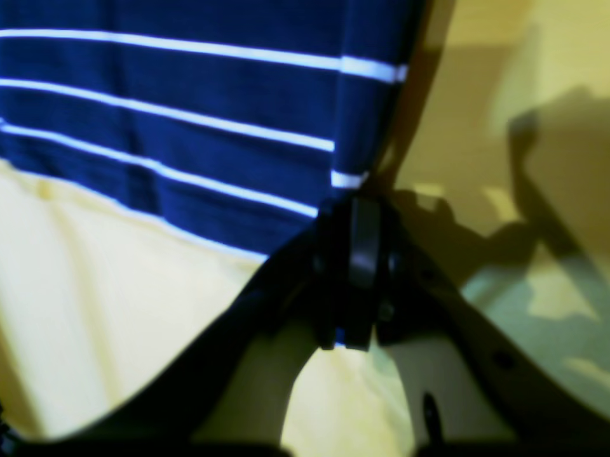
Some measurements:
### The point at (0,56) and the point at (483,150): which of them is farther from the lens?
the point at (0,56)

### i need the depth for the point at (499,75)
Round it.
around 9 cm

### depth from camera for the point at (20,202)
Round it.
around 29 cm

### How far is the point at (159,109) located from the point at (20,202)? Round it.
around 20 cm

### What depth would a depth sensor at the camera report for the point at (567,192)? Round it.
around 9 cm

### If I'm looking through this camera, how far away is the point at (574,238)? Round it.
around 9 cm

### Tell me the distance from the camera to the point at (159,109). Round it.
around 17 cm

